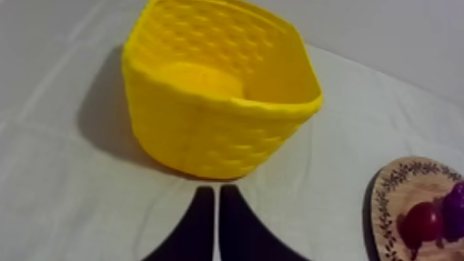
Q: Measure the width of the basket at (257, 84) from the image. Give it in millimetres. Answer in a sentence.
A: The real-world width of the basket at (257, 84) is close to 176 millimetres.
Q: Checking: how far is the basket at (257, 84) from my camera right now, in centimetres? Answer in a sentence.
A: From where the picture was taken, the basket at (257, 84) is about 47.2 centimetres away.
